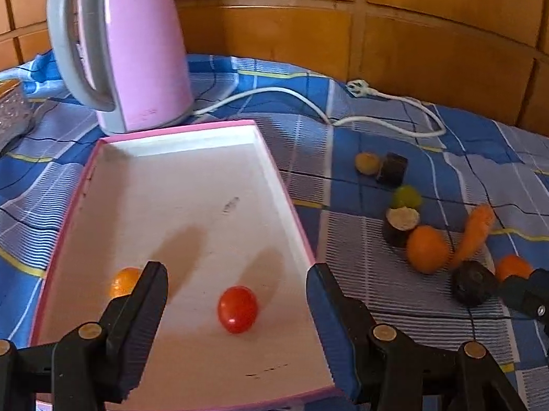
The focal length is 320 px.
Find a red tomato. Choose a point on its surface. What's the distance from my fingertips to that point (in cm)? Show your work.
Where the fingertips would meet: pixel (234, 268), depth ~ 13.1 cm
Red tomato: pixel (237, 304), depth ~ 18.7 cm
Forward = object depth - fingertip depth = 18.7 - 13.1 = 5.6 cm
Right of the fingertips ~ 0.1 cm
Down from the fingertips ~ 3.9 cm
Straight-line distance = sqrt(forward**2 + right**2 + down**2) = sqrt(5.6**2 + 0.1**2 + 3.9**2) = 6.8 cm
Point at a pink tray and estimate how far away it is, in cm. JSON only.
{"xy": [196, 198], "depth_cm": 30.4}
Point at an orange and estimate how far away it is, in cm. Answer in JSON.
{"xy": [428, 250], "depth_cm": 21.5}
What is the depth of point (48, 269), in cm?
20.1
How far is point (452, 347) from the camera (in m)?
0.169
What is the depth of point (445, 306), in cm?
19.8
